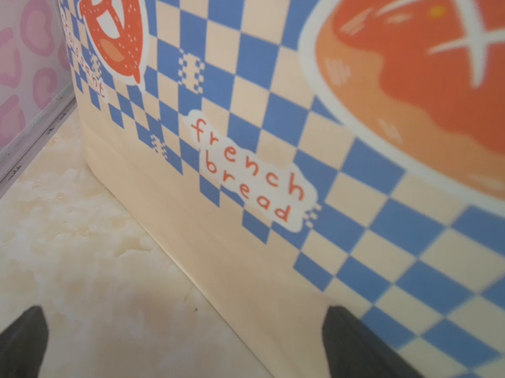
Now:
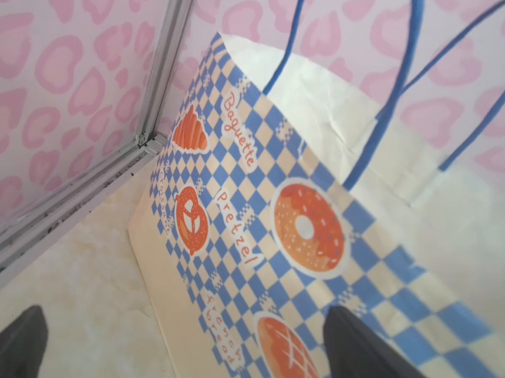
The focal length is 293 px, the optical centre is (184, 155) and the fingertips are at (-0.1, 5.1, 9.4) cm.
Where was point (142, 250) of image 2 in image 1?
[104, 169]
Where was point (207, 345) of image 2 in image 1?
[232, 222]
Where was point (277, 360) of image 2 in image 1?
[409, 108]
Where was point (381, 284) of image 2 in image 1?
out of view
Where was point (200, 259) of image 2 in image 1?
[151, 69]
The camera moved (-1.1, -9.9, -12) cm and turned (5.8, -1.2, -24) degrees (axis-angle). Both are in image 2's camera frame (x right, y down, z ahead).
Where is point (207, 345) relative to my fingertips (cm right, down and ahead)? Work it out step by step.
Same point in image 1: (232, 222)
Lens distortion: small, but non-square pixels can throw off triangulation
Depth ~ 24.3 cm
Right of the camera ~ 1.9 cm
Down from the camera ~ 14.8 cm
Offset = (right, down, depth) - fingertips = (1.9, 14.8, 24.3) - (-0.1, 5.1, 9.4) = (2.0, 9.7, 14.9) cm
If I closed now, would that point be between the fingertips? no
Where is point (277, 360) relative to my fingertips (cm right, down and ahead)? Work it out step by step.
Same point in image 1: (409, 108)
Lens distortion: small
Corrected for the turn = (409, 108) rotated by (-5.8, 1.2, 24) degrees = (413, 235)
Shift in x = 413 - 277 = 136 px
Pixels from centre = 413 - 184 = 229 px
Depth = (focal length * move right - pixels from centre * move ahead) / shift = (293 * (-1.1) - 229 * (-12)) / 136 = (-322.3 - (-2748)) / 136 = 2425.7 / 136 = 17.8 cm
Right of the camera ~ 5.7 cm
Down from the camera ~ 11.6 cm
Offset = (right, down, depth) - fingertips = (5.7, 11.6, 17.8) - (-0.1, 5.1, 9.4) = (5.8, 6.5, 8.4) cm
If I closed now, would that point be between the fingertips? no
